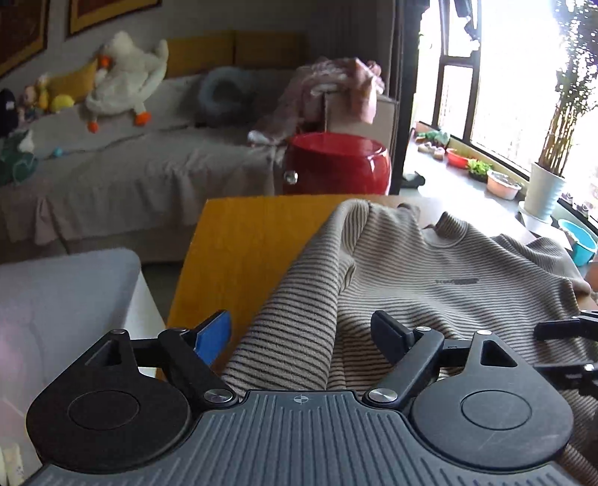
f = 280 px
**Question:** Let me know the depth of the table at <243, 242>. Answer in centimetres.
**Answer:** 32.0cm, roughly.

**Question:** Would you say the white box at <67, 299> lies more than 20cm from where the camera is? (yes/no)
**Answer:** yes

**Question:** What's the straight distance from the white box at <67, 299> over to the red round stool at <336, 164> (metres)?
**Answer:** Close to 0.577m.

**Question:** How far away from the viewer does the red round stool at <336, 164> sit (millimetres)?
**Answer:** About 536mm.

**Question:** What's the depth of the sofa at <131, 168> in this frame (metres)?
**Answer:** The depth is 0.809m.

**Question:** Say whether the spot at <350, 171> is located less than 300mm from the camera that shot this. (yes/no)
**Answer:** no

